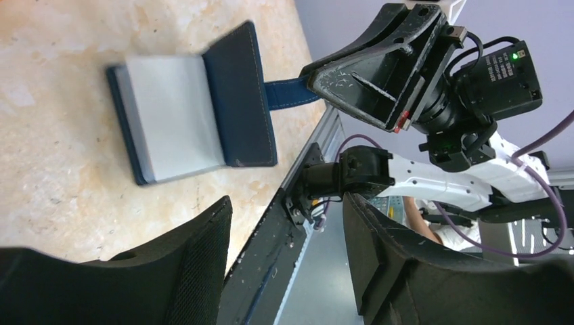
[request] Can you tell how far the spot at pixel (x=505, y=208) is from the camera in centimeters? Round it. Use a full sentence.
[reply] Looking through the camera, the spot at pixel (x=505, y=208) is about 48 cm away.
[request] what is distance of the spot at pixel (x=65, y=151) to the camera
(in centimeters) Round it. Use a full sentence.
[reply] The spot at pixel (x=65, y=151) sits 21 cm from the camera.
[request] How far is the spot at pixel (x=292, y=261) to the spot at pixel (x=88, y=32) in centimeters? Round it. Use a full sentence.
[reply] Measured point to point, the spot at pixel (x=292, y=261) and the spot at pixel (x=88, y=32) are 39 cm apart.
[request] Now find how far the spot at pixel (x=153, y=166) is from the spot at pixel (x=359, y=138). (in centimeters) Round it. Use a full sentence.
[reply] The actual distance between the spot at pixel (x=359, y=138) and the spot at pixel (x=153, y=166) is close to 65 cm.
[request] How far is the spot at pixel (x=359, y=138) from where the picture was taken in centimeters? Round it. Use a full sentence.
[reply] The spot at pixel (x=359, y=138) has a depth from the camera of 82 cm.
